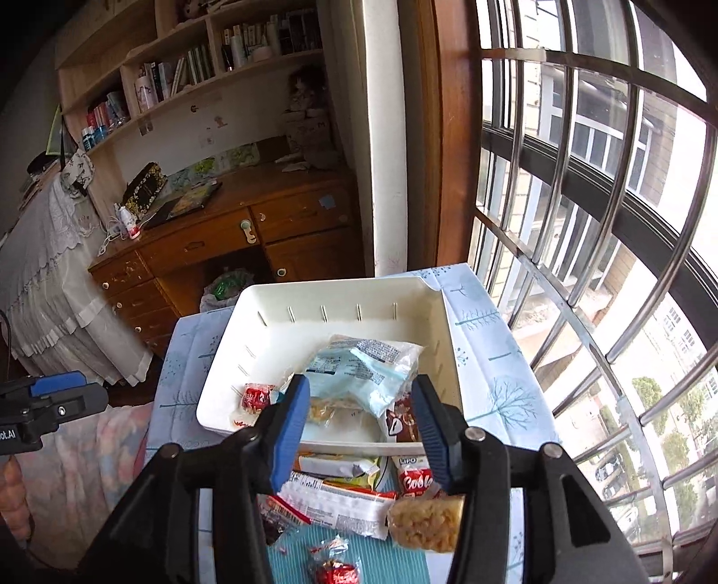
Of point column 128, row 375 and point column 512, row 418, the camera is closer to point column 512, row 418.
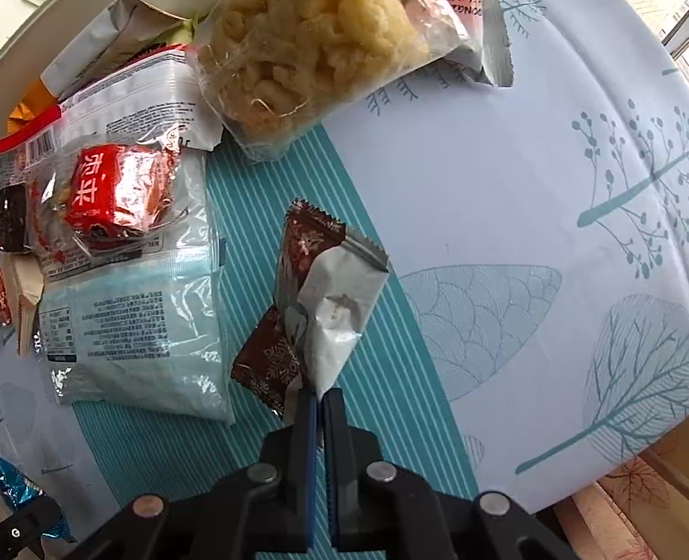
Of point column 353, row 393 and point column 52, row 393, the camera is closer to point column 353, row 393.
